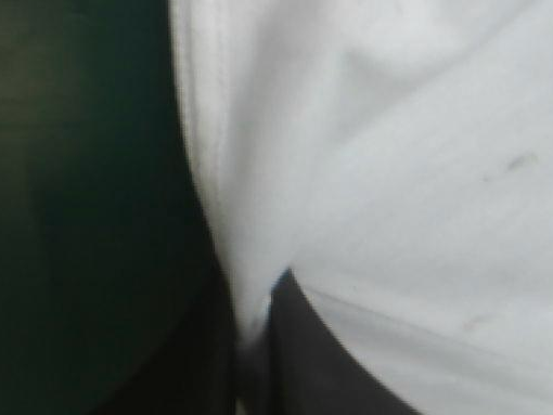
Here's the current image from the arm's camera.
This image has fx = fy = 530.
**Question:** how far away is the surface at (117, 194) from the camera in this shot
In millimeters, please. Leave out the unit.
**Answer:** 116

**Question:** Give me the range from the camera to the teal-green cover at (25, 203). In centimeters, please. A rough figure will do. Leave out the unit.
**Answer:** 12

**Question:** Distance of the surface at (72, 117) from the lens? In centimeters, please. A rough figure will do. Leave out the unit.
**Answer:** 11

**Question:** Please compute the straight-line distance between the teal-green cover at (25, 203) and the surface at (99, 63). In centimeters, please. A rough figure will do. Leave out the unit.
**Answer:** 4

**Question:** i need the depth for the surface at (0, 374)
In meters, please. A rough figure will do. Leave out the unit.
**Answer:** 0.13

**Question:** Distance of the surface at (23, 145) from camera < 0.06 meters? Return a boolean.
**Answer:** False

